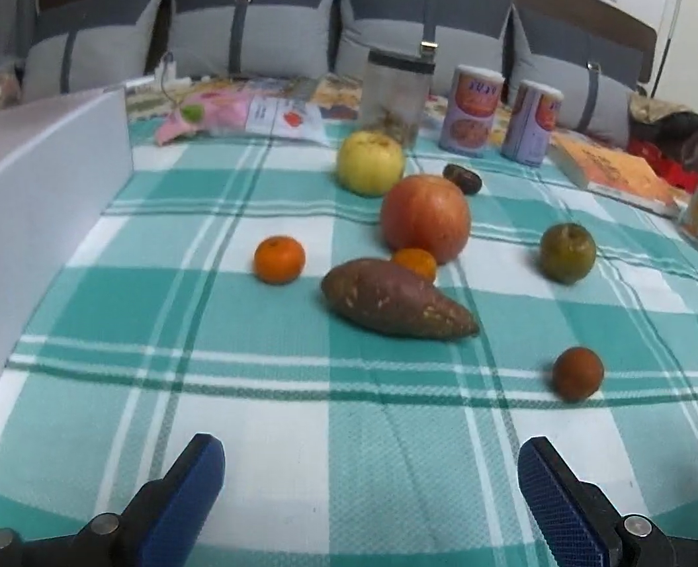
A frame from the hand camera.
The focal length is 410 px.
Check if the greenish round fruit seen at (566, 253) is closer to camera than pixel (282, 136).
Yes.

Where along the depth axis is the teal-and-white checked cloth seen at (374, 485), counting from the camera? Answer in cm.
16.2

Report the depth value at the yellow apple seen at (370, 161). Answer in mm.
355

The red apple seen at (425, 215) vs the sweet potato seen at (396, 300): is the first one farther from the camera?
Yes.

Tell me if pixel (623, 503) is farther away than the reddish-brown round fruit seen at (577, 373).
No.

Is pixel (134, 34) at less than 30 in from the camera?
No.

